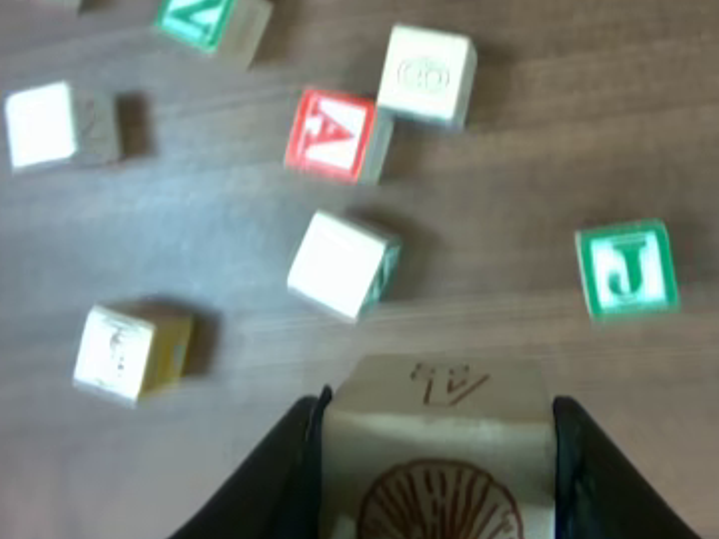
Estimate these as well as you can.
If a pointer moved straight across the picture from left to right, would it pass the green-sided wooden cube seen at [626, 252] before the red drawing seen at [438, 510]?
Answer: No.
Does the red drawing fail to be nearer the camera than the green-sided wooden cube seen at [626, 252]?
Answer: No.
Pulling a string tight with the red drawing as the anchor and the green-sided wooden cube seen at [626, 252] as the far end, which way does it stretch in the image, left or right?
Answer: Right.
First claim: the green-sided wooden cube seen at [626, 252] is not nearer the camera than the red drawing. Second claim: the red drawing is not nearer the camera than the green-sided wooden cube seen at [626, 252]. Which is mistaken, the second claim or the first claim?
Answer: The second claim.
